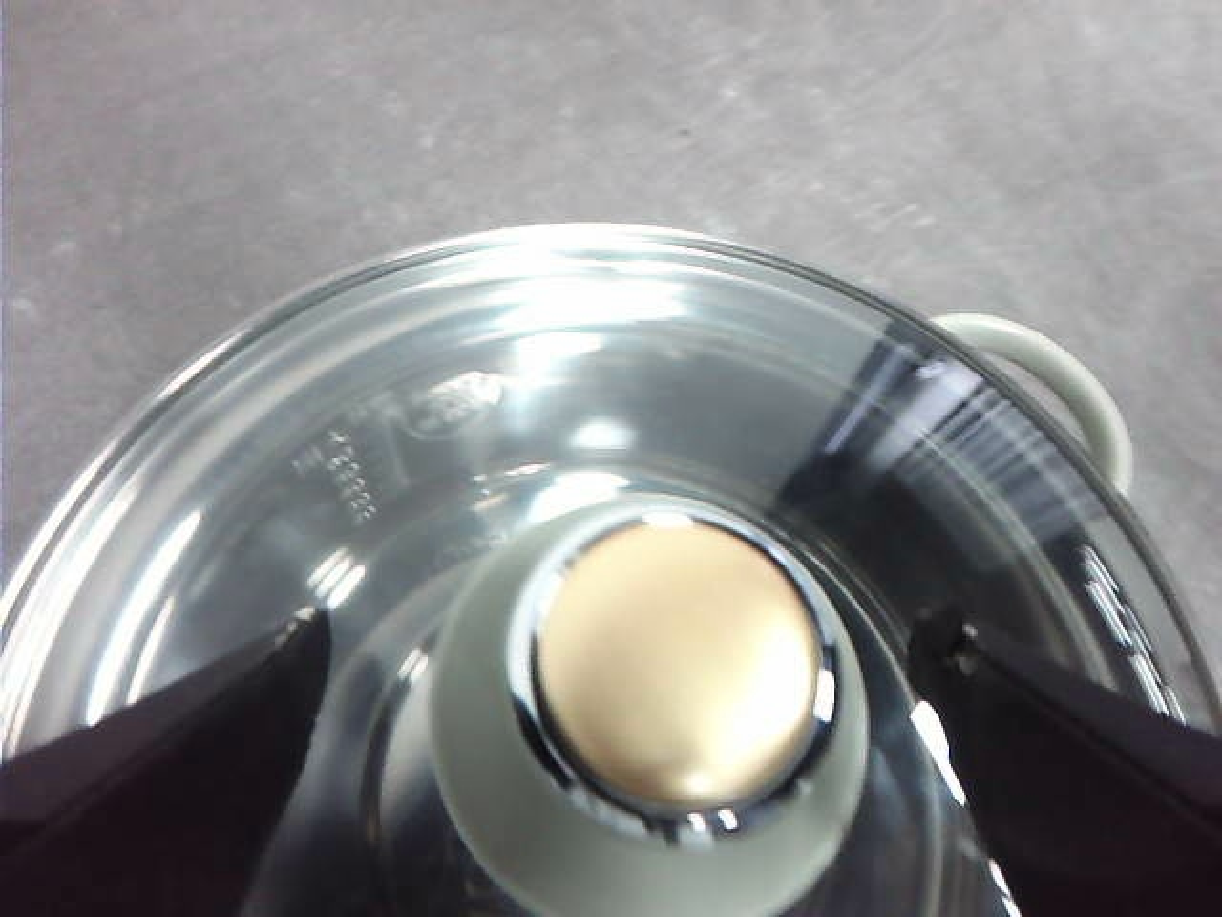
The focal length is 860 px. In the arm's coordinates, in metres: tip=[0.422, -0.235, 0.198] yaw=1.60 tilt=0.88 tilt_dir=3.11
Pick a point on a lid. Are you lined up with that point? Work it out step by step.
Lid: at (440, 467)
Spot straight below the gripper: (624, 634)
Error right in the picture: about -0.043 m
Error up in the picture: about 0.068 m
Picture right, in the arm's axes = (cos(yaw), sin(yaw)) = (cos(1.60), sin(1.60)) = (-0.029, 1.000)
Picture up, in the arm's axes = (-sin(yaw), cos(yaw)) = (-1.000, -0.029)
Move = error right * picture right + error up * picture up = -0.043 * (-0.029, 1.000) + 0.068 * (-1.000, -0.029) = (-0.067, -0.045) m
New position = tip + move = (0.422, -0.235) + (-0.067, -0.045) = (0.355, -0.280) m
Length of the move = sqrt((-0.067)^2 + (-0.045)^2) = 0.081 m
Lined up (within 0.02 m)? 0.081 >= 0.02, so no
